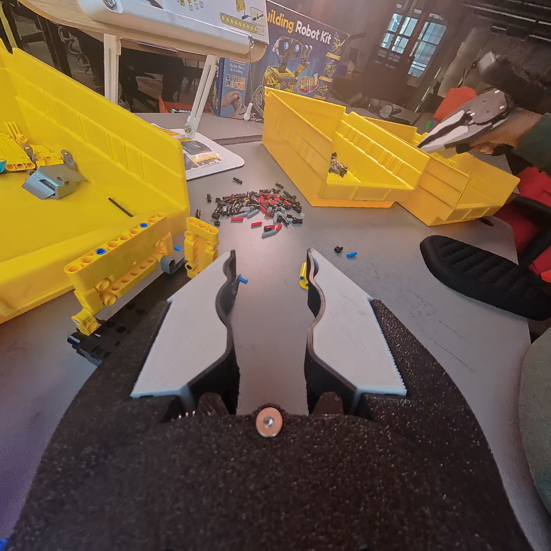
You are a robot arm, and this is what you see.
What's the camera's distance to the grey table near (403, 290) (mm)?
It's about 295 millimeters away.
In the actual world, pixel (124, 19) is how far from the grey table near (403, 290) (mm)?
Around 402 millimeters.
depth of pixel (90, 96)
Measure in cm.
I'd estimate 21.5 centimeters.
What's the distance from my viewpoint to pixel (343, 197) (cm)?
About 37.4 centimeters from the camera.
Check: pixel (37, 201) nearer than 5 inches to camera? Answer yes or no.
No
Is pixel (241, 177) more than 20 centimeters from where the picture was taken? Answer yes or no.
Yes
